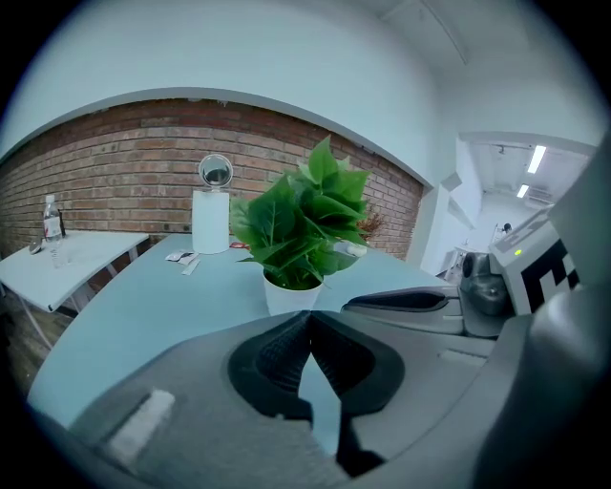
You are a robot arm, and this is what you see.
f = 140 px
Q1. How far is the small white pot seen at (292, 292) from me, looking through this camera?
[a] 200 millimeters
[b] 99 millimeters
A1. a

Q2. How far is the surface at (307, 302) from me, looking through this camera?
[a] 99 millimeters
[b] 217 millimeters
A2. b

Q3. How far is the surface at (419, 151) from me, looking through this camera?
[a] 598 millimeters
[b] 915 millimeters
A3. b

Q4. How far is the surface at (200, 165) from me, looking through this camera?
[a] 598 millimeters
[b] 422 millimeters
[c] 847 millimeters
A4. b

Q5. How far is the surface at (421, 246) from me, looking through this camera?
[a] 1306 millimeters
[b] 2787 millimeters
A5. a

